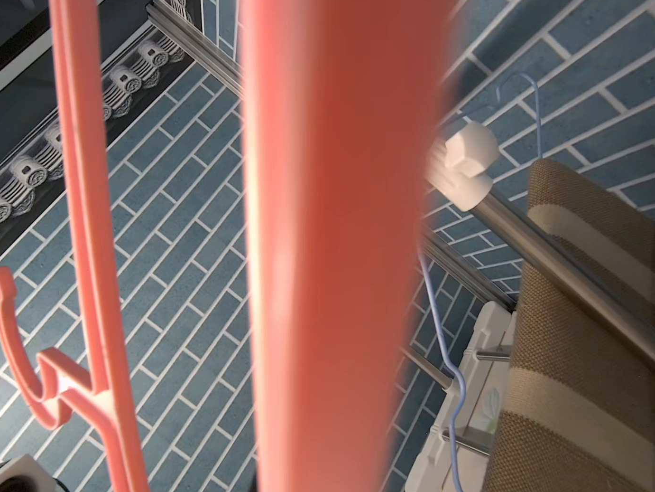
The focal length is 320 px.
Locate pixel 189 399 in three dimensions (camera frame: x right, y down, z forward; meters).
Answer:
(-0.238, 0.245, 0.510)

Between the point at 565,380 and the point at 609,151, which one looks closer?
the point at 565,380

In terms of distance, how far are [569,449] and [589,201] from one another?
19.2 centimetres

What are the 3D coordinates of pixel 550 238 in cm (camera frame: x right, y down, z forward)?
(15.8, -0.4, 25.8)

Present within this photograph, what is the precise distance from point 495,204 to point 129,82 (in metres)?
0.642

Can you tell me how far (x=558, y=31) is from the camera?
1.197 ft

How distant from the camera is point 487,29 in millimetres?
392

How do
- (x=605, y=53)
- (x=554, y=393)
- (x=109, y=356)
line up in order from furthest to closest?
(x=605, y=53)
(x=554, y=393)
(x=109, y=356)

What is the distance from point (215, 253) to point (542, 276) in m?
0.472

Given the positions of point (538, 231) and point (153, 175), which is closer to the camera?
point (538, 231)

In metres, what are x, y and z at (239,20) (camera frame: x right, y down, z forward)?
(-0.156, -0.362, 0.551)

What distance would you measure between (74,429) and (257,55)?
62.8 cm

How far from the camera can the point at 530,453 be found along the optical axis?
0.762ft

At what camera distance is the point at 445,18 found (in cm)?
5.1

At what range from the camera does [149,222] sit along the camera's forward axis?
535 millimetres

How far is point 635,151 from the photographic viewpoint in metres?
0.416

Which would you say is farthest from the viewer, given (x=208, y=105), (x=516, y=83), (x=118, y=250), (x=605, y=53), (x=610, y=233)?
(x=208, y=105)

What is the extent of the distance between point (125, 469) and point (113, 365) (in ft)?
0.127

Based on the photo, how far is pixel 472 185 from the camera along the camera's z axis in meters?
0.238

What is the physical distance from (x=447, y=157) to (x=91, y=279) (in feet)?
0.714

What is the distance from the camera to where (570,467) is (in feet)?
0.778

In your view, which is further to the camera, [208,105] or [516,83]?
[208,105]

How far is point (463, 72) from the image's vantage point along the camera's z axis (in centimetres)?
43.9
